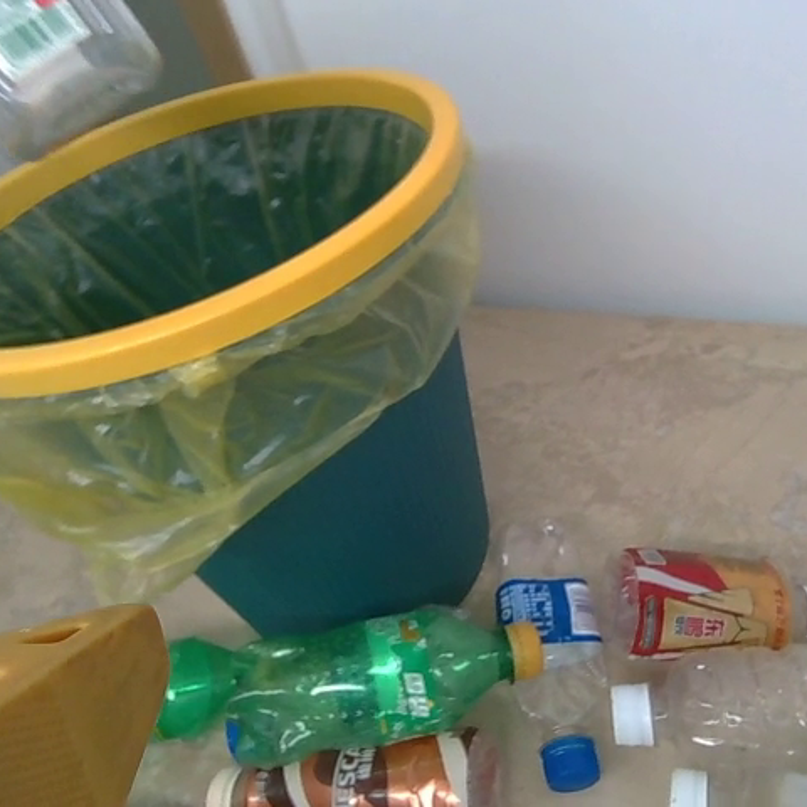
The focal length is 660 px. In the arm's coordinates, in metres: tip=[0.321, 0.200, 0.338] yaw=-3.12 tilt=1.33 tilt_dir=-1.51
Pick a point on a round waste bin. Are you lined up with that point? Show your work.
Round waste bin: pixel (207, 311)
Going straight down, the gripper lands: below the picture
Error right in the picture ≈ -0.102 m
Error up in the picture ≈ 0.139 m
Picture right, in the arm's axes = (cos(yaw), sin(yaw)) = (cos(-3.12), sin(-3.12)) = (-1.000, -0.022)
Picture up, in the arm's axes = (-sin(yaw), cos(yaw)) = (0.022, -1.000)
Move = error right · picture right + error up · picture up = -0.102 · (-1.000, -0.022) + 0.139 · (0.022, -1.000) = (0.105, -0.137) m
Goal = tip + move = (0.321, 0.200) + (0.105, -0.137) = (0.426, 0.063) m
Length of the move = √(0.105² + (-0.137)²) = 0.173 m
Lined up (within 0.02 m)? 0.173 ≥ 0.02, so no
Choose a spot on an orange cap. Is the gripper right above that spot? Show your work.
Orange cap: pixel (527, 651)
Going straight down, the gripper lands: below the picture
Error right in the picture ≈ -0.027 m
Error up in the picture ≈ 0.132 m
Picture right, in the arm's axes = (cos(yaw), sin(yaw)) = (cos(-3.12), sin(-3.12)) = (-1.000, -0.022)
Picture up, in the arm's axes = (-sin(yaw), cos(yaw)) = (0.022, -1.000)
Move = error right · picture right + error up · picture up = -0.027 · (-1.000, -0.022) + 0.132 · (0.022, -1.000) = (0.030, -0.131) m
Goal = tip + move = (0.321, 0.200) + (0.030, -0.131) = (0.351, 0.069) m
Length of the move = √(0.030² + (-0.131)²) = 0.134 m
Lined up (within 0.02 m)? 0.134 ≥ 0.02, so no
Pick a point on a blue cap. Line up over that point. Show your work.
Blue cap: pixel (569, 764)
Going straight down, the gripper lands: below the picture
Error right in the picture ≈ -0.013 m
Error up in the picture ≈ 0.091 m
Picture right, in the arm's axes = (cos(yaw), sin(yaw)) = (cos(-3.12), sin(-3.12)) = (-1.000, -0.022)
Picture up, in the arm's axes = (-sin(yaw), cos(yaw)) = (0.022, -1.000)
Move = error right · picture right + error up · picture up = -0.013 · (-1.000, -0.022) + 0.091 · (0.022, -1.000) = (0.015, -0.091) m
Goal = tip + move = (0.321, 0.200) + (0.015, -0.091) = (0.336, 0.109) m
Length of the move = √(0.015² + (-0.091)²) = 0.092 m
Lined up to begin with (within 0.02 m)? 0.092 ≥ 0.02, so no
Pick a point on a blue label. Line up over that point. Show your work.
Blue label: pixel (547, 609)
Going straight down, the gripper lands: below the picture
Error right in the picture ≈ -0.017 m
Error up in the picture ≈ 0.173 m
Picture right, in the arm's axes = (cos(yaw), sin(yaw)) = (cos(-3.12), sin(-3.12)) = (-1.000, -0.022)
Picture up, in the arm's axes = (-sin(yaw), cos(yaw)) = (0.022, -1.000)
Move = error right · picture right + error up · picture up = -0.017 · (-1.000, -0.022) + 0.173 · (0.022, -1.000) = (0.021, -0.173) m
Goal = tip + move = (0.321, 0.200) + (0.021, -0.173) = (0.342, 0.027) m
Length of the move = √(0.021² + (-0.173)²) = 0.174 m
Lined up to begin with (within 0.02 m)? 0.174 ≥ 0.02, so no
